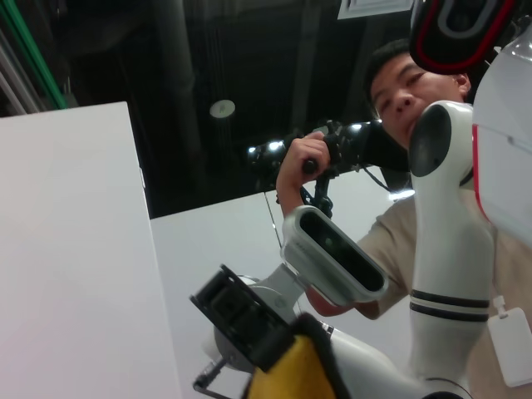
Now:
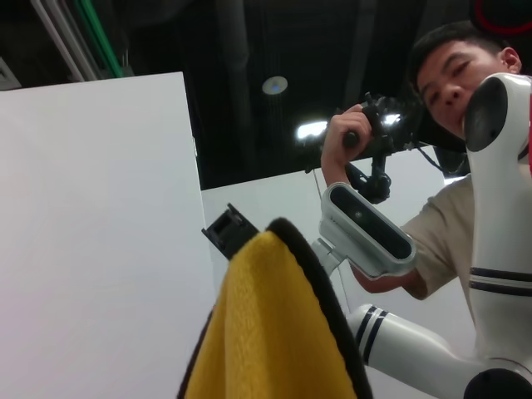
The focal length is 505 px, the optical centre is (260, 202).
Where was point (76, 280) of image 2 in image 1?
[20, 327]
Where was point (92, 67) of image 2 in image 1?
[32, 96]
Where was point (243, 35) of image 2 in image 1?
[188, 61]
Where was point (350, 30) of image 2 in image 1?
[293, 54]
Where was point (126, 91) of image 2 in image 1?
[69, 123]
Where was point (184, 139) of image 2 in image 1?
[132, 171]
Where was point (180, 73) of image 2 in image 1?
[125, 103]
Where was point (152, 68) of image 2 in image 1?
[96, 95]
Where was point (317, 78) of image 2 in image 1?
[264, 101]
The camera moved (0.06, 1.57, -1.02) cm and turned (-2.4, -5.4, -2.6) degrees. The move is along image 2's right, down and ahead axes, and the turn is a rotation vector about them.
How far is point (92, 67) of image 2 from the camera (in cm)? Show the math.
Match in image 1: (32, 96)
Lens distortion: small
With the camera's turn undone = (32, 96) rotated by (2.4, 5.4, 2.6) degrees = (90, 69)
Disparity in x = 90 - 92 = -2 px, too small to triangulate
Depth ≈ 270.3 cm
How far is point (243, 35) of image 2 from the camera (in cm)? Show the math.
Match in image 1: (188, 61)
Lens distortion: small
With the camera's turn undone = (188, 61) rotated by (2.4, 5.4, 2.6) degrees = (242, 37)
Disparity in y = 37 - 35 = 2 px, too small to triangulate
Depth ≈ 311.2 cm
